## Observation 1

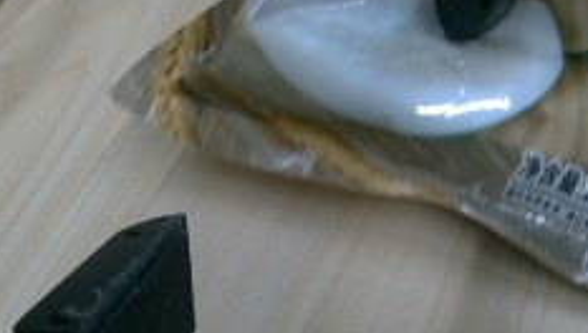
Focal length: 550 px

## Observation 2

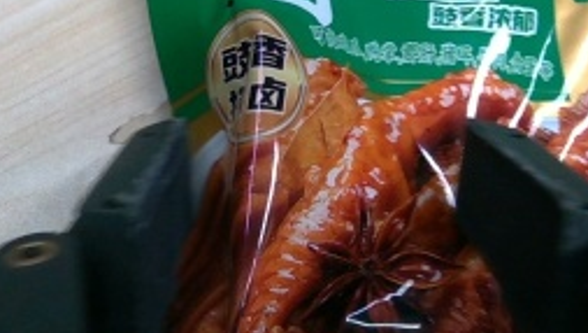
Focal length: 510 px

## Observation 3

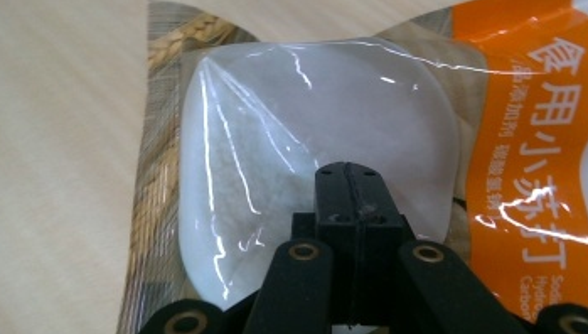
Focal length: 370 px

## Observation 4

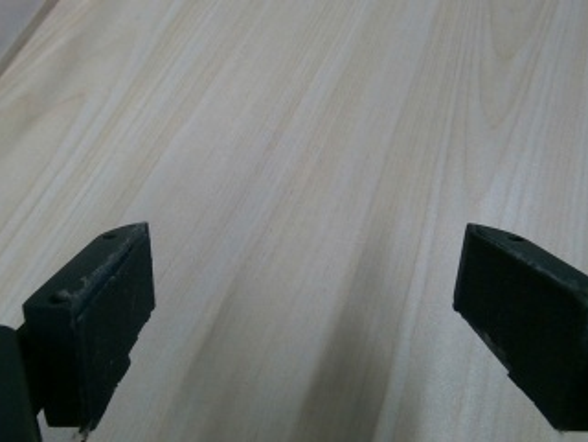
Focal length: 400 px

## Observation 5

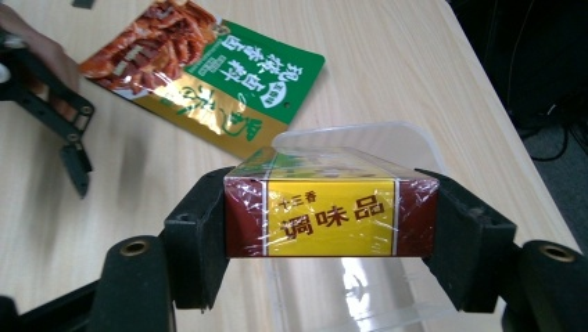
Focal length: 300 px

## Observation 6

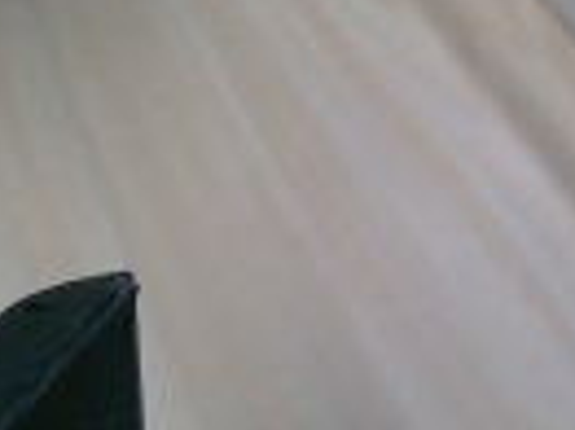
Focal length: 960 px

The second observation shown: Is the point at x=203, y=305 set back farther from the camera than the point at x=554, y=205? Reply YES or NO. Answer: YES
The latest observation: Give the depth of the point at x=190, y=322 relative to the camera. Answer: 204 millimetres
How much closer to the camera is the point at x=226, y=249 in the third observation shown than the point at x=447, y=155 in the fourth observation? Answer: 65 millimetres
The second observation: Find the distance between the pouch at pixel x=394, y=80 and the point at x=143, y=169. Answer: 58 millimetres
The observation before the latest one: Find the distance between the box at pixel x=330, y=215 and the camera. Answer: 81 millimetres
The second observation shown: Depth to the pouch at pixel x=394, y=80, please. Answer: 108 millimetres
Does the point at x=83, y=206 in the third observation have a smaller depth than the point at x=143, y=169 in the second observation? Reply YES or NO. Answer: NO
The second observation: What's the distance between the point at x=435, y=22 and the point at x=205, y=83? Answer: 53 millimetres
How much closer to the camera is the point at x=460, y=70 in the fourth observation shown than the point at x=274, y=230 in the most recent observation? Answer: 28 millimetres
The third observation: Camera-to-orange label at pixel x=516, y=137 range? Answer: 118 millimetres
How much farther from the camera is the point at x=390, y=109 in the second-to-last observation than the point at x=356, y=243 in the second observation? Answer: 274 millimetres
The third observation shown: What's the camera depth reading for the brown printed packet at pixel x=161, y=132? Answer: 139 millimetres
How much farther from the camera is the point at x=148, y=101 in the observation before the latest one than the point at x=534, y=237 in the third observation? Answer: 214 millimetres
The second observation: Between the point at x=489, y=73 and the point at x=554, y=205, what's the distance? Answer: 50 millimetres
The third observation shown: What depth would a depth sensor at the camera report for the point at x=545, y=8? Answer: 141 millimetres
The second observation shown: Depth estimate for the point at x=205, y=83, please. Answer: 108 millimetres
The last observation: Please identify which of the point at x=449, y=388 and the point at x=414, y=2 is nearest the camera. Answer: The point at x=449, y=388
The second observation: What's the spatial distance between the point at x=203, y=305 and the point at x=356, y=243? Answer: 30 millimetres
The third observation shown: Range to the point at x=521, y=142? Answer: 117 millimetres
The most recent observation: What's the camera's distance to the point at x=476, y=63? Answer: 238 millimetres
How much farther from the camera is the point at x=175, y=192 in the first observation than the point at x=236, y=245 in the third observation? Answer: 58 millimetres
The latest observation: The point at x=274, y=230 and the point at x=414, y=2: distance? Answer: 78 millimetres
